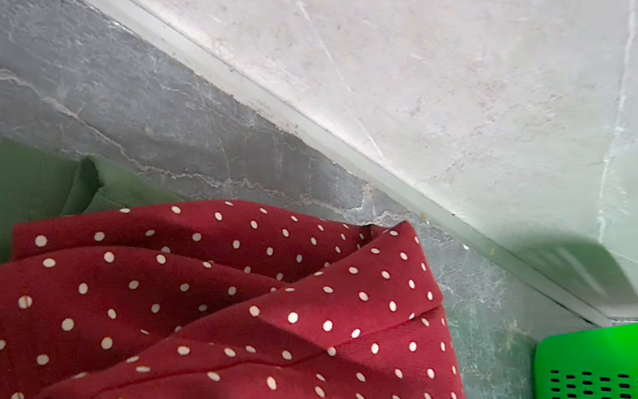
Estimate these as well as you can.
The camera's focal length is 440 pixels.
Query: Where along the depth axis is pixel x=295, y=17, counting from the camera, in cm?
Result: 20.2cm
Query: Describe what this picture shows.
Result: A red fabric with white polka dots and a green fabric lie on a grey marbled surface beside a pale wall or panel, with part of a bright green perforated plastic object in the corner.
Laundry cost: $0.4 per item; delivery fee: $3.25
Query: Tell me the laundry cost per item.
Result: $0.4 per item
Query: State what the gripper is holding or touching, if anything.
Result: No gripper is visible
